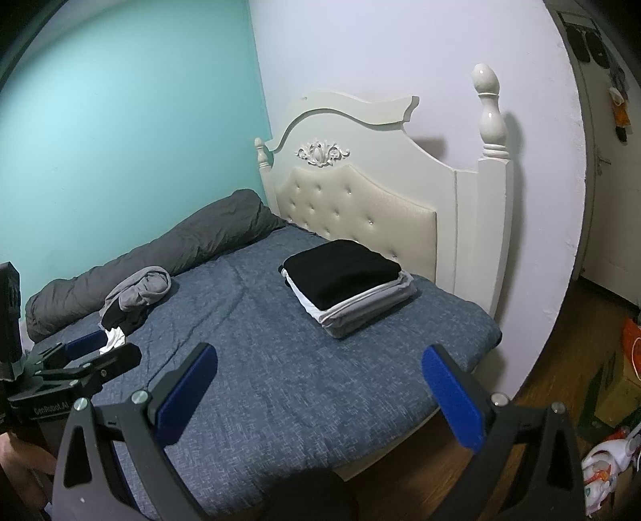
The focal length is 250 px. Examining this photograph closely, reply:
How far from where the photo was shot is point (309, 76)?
871mm

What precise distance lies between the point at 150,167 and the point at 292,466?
1619mm

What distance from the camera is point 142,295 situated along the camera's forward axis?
0.871 m

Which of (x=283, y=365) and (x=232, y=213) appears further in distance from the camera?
(x=232, y=213)

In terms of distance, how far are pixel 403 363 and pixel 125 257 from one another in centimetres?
145.0

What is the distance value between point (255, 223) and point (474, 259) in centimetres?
107.3

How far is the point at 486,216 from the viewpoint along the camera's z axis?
0.439 metres

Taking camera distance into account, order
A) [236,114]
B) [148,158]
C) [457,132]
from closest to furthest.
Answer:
1. [457,132]
2. [148,158]
3. [236,114]

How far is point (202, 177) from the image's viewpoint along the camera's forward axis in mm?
1342

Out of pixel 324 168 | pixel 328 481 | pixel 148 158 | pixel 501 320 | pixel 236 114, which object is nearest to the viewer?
pixel 328 481

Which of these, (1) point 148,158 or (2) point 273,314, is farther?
(1) point 148,158

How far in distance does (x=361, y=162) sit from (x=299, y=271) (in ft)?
1.341

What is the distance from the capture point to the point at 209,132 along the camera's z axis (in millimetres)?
1256

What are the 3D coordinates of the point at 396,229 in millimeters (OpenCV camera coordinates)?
(233, -139, 721)

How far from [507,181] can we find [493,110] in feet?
0.506

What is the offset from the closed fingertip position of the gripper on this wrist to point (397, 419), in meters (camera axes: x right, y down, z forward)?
(0.139, 0.226, 0.244)

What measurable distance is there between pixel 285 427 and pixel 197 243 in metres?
1.084

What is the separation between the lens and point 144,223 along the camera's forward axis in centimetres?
122.8

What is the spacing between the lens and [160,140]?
1.110m

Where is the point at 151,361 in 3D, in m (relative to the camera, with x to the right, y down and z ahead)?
(-0.546, 0.283, 0.622)

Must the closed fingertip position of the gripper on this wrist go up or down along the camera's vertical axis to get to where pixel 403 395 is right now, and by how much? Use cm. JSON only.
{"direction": "down", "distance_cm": 19.1}

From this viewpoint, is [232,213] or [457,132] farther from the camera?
[232,213]

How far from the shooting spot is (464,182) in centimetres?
47.2

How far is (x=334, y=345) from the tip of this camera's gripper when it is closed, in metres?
0.456

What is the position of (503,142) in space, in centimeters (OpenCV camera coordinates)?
(37.0, -26.6, 33.7)

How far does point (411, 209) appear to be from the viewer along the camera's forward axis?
640 mm

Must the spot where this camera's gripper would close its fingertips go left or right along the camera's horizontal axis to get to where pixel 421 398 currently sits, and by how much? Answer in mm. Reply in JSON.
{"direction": "right", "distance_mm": 190}
